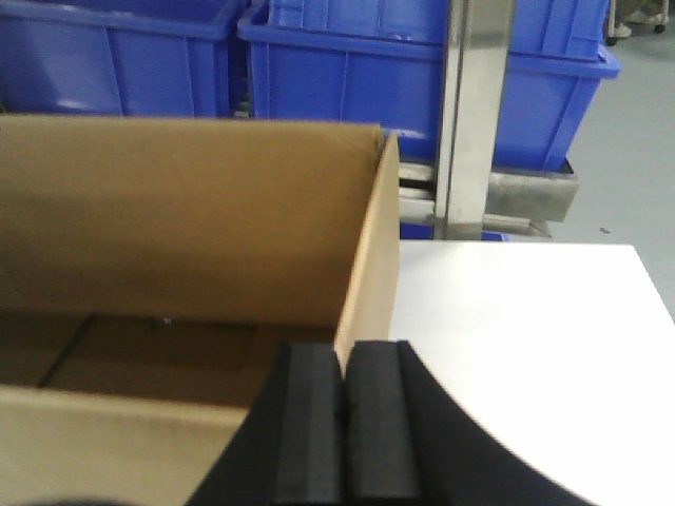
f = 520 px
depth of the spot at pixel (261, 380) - 52.7 centimeters
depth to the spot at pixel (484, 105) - 61.3 centimeters
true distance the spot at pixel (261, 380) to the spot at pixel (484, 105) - 39.8 centimeters
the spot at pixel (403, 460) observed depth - 7.9 centimeters
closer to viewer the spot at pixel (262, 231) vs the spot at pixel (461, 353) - the spot at pixel (262, 231)
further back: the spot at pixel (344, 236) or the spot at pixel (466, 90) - the spot at pixel (466, 90)
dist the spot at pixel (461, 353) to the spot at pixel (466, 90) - 29.9 centimeters
